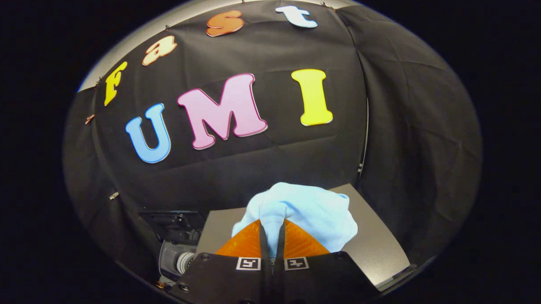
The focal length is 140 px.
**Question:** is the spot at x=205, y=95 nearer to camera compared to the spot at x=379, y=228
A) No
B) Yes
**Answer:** A) No

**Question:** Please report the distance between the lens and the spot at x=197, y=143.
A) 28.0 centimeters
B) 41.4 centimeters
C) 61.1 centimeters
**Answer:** C) 61.1 centimeters

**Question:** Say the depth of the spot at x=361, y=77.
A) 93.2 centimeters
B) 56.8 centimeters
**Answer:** B) 56.8 centimeters

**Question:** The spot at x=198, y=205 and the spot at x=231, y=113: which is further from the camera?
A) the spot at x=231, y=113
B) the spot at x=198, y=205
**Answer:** B) the spot at x=198, y=205

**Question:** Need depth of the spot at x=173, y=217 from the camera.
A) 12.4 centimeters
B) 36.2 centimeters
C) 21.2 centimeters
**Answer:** B) 36.2 centimeters

